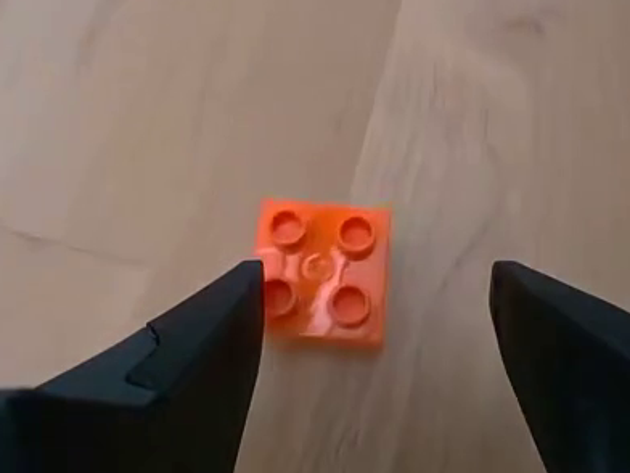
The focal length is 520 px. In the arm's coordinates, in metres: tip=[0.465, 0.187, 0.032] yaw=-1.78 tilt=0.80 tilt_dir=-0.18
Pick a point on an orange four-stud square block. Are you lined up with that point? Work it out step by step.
Orange four-stud square block: pixel (322, 240)
Spot straight below the gripper: (375, 304)
Gap right in the image: about -0.011 m
Gap up in the image: about 0.015 m
Image right, in the arm's axes = (cos(yaw), sin(yaw)) = (cos(-1.78), sin(-1.78)) = (-0.208, -0.978)
Image up, in the arm's axes = (-sin(yaw), cos(yaw)) = (0.978, -0.208)
Move = gap right * image right + gap up * image up = -0.011 * (-0.208, -0.978) + 0.015 * (0.978, -0.208) = (0.017, 0.008) m
Goal = tip + move = (0.465, 0.187) + (0.017, 0.008) = (0.482, 0.195) m
Distance to move = sqrt(0.017^2 + 0.008^2) = 0.019 m
Lined up (within 0.02 m)? 0.019 < 0.02, so yes
